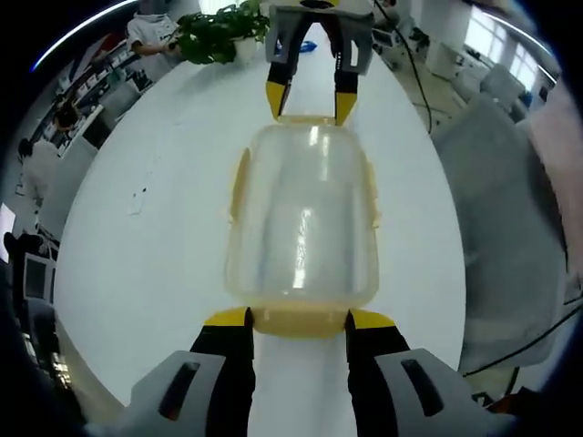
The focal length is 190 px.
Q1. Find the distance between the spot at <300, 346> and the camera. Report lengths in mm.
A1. 190 mm

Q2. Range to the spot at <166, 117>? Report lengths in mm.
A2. 432 mm

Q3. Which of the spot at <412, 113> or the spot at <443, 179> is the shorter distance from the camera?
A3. the spot at <443, 179>

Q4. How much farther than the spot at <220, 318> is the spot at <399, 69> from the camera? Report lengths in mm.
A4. 1877 mm

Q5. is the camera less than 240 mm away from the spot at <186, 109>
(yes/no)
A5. no

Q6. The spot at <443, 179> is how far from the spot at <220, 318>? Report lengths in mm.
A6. 373 mm

